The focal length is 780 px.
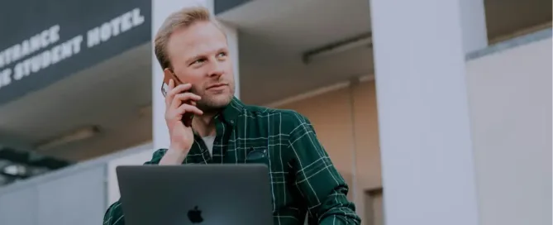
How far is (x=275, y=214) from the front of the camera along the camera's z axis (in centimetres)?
160

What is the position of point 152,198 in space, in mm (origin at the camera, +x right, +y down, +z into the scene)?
(-243, 170, 1536)

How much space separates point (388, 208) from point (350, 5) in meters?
1.57

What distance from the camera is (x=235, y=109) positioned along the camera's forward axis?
1.74m

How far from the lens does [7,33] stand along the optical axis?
775 cm

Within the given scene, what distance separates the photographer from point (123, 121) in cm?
850

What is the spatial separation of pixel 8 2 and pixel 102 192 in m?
2.63

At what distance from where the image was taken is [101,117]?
27.3ft

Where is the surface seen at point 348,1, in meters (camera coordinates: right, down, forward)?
(0.48, -0.75, 5.27)

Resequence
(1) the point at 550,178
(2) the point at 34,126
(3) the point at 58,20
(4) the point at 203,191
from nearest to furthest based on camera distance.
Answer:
(4) the point at 203,191, (1) the point at 550,178, (3) the point at 58,20, (2) the point at 34,126

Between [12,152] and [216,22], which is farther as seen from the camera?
[12,152]

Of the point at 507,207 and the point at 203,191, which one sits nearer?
the point at 203,191

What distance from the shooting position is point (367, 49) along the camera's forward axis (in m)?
6.27

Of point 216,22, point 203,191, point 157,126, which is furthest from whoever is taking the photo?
point 157,126

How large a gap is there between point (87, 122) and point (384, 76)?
4724 millimetres

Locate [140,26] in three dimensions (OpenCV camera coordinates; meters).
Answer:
(-1.08, -0.68, 6.26)

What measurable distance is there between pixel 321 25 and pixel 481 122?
1867 millimetres

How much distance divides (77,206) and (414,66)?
3422 mm

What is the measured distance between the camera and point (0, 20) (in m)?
7.89

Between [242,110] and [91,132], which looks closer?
[242,110]

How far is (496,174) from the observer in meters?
4.02

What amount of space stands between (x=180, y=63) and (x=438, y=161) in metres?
2.74

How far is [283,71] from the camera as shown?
6.73 meters
